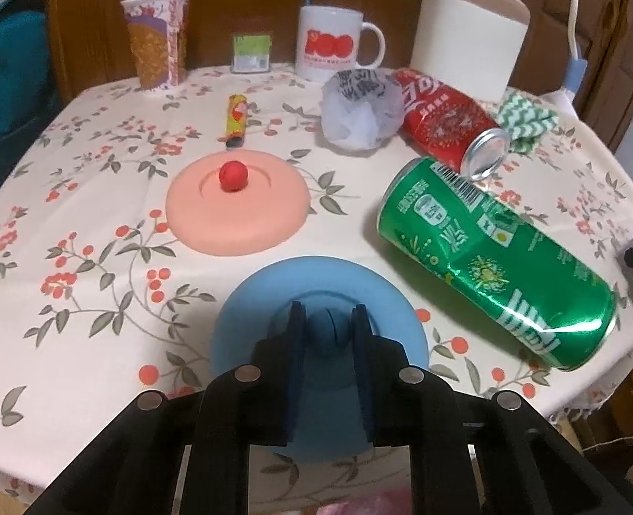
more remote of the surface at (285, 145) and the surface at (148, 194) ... the surface at (285, 145)
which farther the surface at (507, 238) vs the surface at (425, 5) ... the surface at (425, 5)
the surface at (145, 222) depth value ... 18.7 cm
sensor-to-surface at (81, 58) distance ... 31.6 cm
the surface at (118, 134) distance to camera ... 25.7 cm
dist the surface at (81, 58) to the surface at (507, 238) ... 57.3 cm
